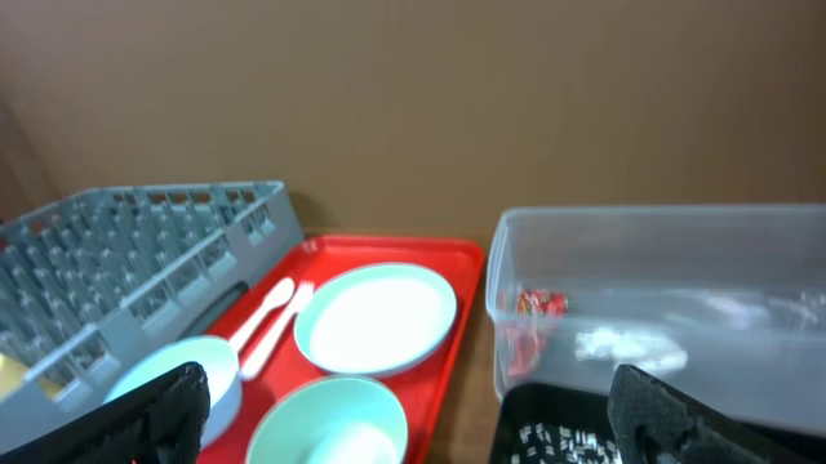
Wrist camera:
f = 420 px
Determine if the mint green bowl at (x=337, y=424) is positioned left of the end effector.
Answer:
Yes
how far sideways is the white plastic fork at (x=251, y=369) from the tool tip
(in centimetres) Roughly is fine. Write numbers in words.
Answer:
Seventeen centimetres to the left
what's the forward distance to the white plastic fork at (x=251, y=369) from the fingertips along the gripper's axis
(in centimetres) Roughly is fine. Write numbers in words.
Answer:
Twenty-seven centimetres
what's the forward distance to the mint green bowl from the fingertips along the gripper's axis
(in centimetres) Roughly is fine. Write numbers in words.
Answer:
Nineteen centimetres
